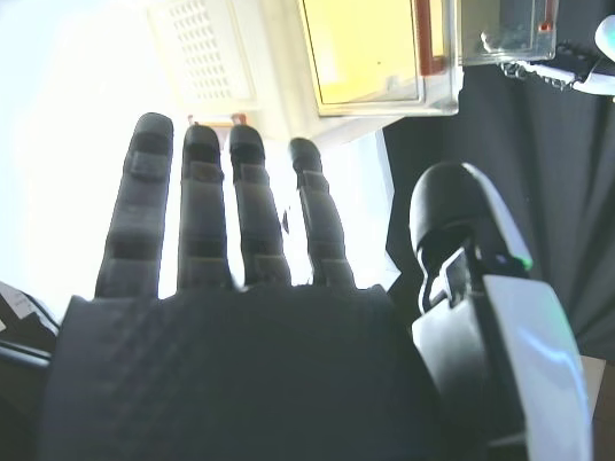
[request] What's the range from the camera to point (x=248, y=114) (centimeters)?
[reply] Around 26 cm
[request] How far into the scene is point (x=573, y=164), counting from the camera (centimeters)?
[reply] Around 79 cm
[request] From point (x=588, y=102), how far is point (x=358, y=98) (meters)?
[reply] Around 0.77 m
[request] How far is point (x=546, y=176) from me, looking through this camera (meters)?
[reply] Around 0.83 m
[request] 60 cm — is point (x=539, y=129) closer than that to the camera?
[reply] No
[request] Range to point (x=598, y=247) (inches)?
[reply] Around 33 in
